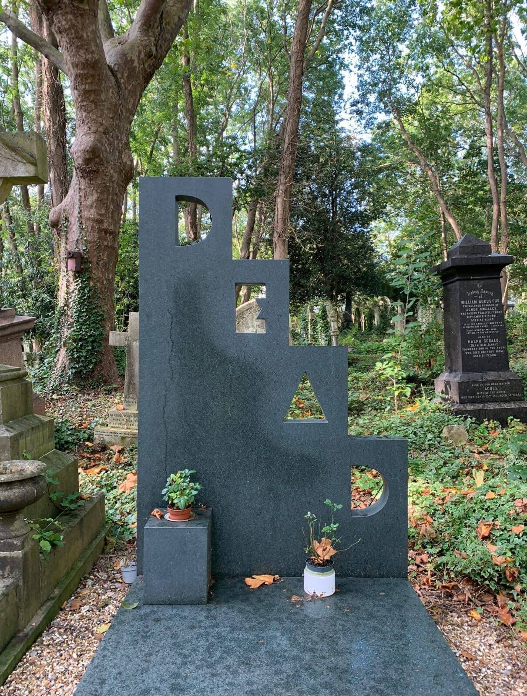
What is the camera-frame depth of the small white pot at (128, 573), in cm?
287.5
